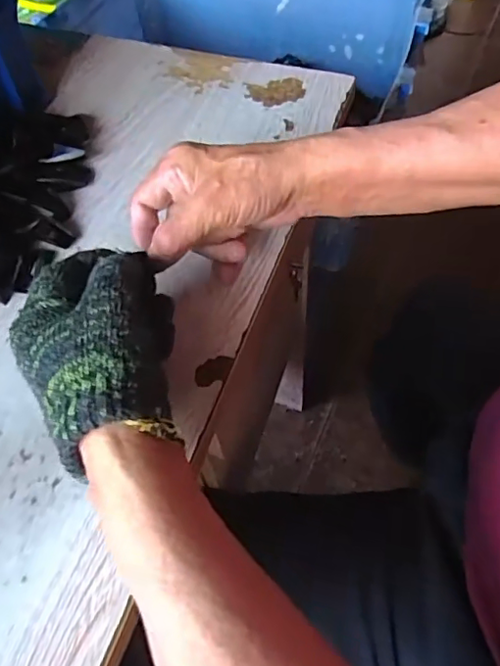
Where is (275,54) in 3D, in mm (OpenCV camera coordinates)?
(44, -486, 890)

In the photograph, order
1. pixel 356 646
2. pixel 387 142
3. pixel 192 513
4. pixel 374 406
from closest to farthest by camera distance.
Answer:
pixel 192 513 → pixel 387 142 → pixel 356 646 → pixel 374 406

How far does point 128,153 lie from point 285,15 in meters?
0.52

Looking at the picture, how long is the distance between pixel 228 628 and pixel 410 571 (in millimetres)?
255

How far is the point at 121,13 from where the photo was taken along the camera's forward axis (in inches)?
32.49

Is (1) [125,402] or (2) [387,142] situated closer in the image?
(1) [125,402]

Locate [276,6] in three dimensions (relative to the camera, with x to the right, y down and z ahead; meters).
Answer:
(0.044, -0.531, 0.817)

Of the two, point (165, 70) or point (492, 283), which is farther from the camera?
point (492, 283)

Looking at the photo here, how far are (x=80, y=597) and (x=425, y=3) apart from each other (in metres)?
0.76

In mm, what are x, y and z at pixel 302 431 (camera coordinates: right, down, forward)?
(103, 186, 1148)

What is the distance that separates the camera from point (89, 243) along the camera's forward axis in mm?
438

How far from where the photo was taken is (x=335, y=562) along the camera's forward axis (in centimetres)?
49.9

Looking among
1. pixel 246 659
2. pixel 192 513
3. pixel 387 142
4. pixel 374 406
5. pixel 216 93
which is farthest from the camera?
pixel 374 406

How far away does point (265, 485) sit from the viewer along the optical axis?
1.11 metres

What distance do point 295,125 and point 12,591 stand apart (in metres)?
0.41

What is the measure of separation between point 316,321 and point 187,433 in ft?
2.80

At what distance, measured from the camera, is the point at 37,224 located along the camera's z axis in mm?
431

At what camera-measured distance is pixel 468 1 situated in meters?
1.99

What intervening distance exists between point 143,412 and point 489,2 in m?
2.43

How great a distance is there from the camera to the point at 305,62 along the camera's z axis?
2.880ft

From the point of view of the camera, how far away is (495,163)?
12.94 inches

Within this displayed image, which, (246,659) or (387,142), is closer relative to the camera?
(246,659)

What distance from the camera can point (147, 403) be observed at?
0.28m
